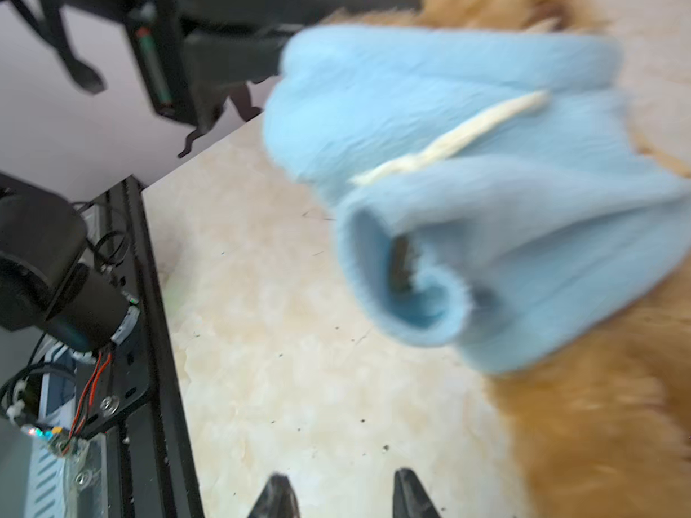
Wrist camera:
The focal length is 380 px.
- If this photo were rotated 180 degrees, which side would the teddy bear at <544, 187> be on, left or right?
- Left.
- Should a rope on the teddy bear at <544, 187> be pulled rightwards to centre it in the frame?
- No.
